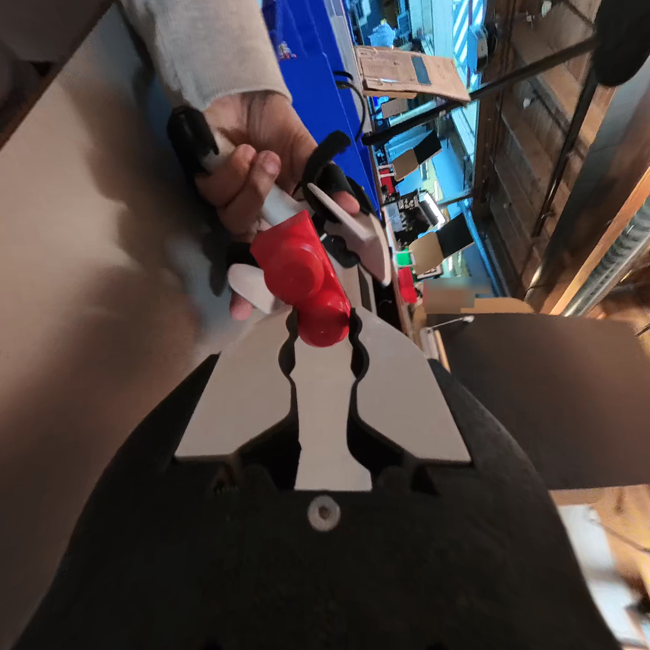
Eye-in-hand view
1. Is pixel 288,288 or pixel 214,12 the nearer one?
Pixel 288,288.
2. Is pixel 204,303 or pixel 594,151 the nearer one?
Pixel 204,303.
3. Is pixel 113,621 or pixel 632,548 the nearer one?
Pixel 113,621.
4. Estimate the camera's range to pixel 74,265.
12.7 cm.
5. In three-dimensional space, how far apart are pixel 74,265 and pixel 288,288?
10.0 cm.
